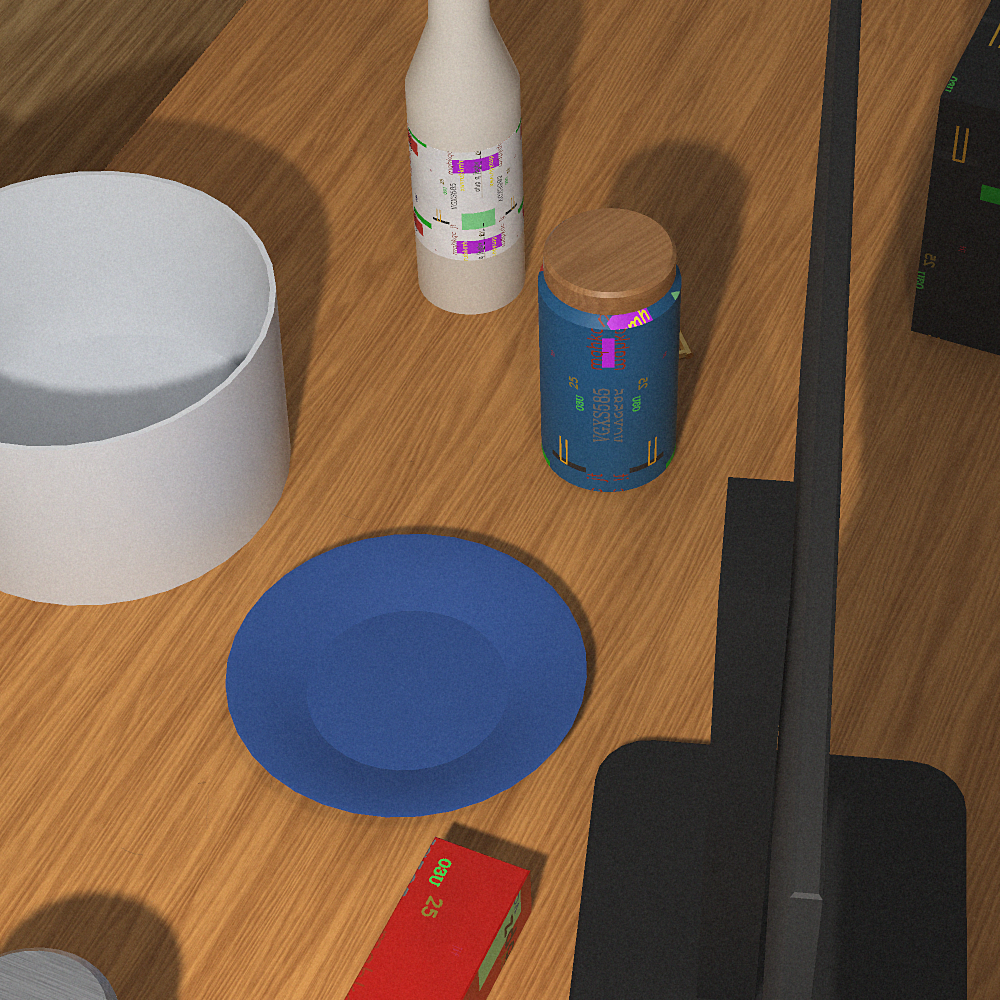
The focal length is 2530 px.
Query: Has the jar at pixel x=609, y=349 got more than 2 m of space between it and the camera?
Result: no
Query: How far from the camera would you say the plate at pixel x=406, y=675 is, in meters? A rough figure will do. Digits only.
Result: 1.2
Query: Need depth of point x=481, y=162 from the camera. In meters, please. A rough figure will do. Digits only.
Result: 1.3
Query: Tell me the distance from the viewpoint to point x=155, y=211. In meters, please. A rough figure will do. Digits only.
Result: 1.3
